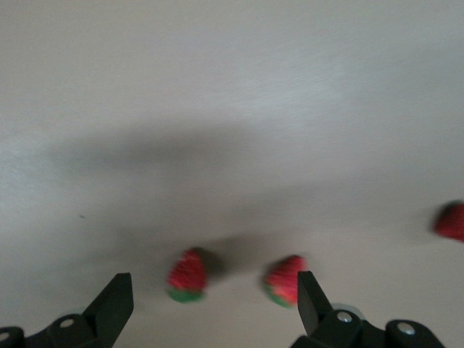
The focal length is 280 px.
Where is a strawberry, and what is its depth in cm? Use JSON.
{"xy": [187, 280], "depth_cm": 21.0}
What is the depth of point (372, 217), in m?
0.226
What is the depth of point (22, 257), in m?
0.223
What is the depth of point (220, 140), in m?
0.212
